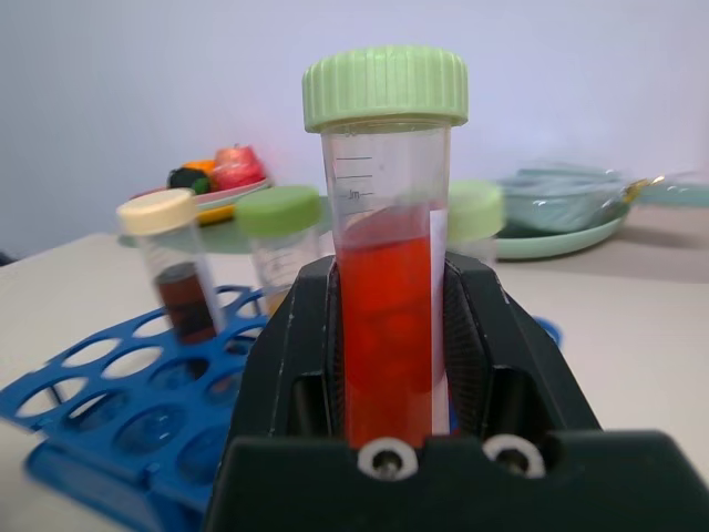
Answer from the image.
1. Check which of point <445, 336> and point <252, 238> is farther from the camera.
point <252, 238>
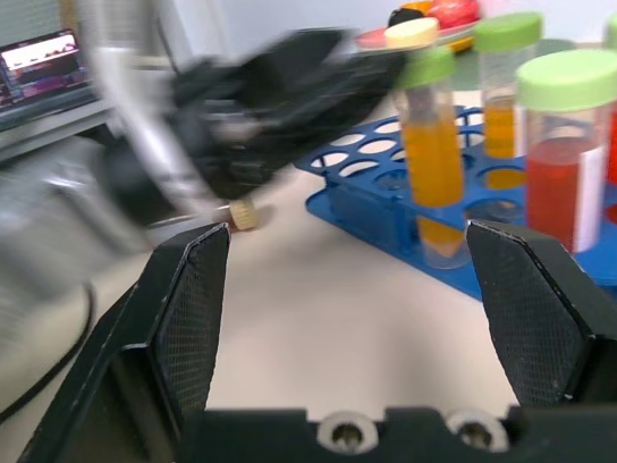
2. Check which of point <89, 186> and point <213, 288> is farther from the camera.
point <89, 186>
